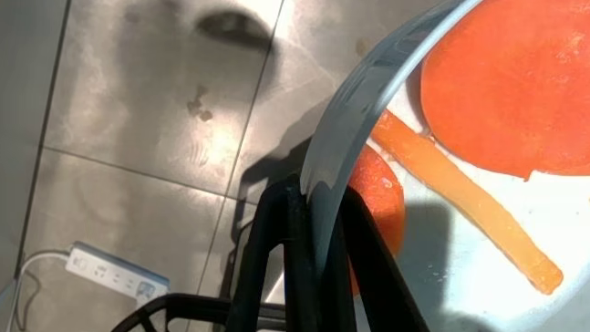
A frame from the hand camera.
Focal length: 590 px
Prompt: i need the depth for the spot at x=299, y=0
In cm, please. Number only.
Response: 113

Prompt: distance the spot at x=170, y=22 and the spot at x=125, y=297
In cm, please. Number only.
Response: 57

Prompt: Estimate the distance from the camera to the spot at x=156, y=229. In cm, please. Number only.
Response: 121

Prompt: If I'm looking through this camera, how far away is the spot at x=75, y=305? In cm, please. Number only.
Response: 123

